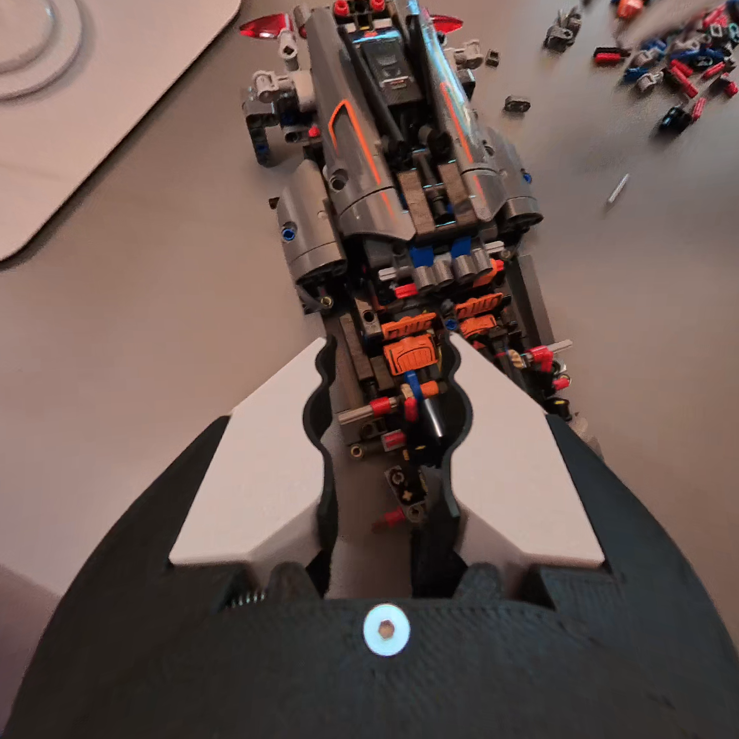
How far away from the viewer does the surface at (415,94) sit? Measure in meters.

0.145 meters

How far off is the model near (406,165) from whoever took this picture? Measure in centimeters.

14.2 centimeters

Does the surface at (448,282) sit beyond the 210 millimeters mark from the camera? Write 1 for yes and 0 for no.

0

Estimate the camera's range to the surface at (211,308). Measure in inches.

7.5 inches

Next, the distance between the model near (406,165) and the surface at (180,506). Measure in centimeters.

13.5 centimeters

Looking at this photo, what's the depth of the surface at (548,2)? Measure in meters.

0.240 meters

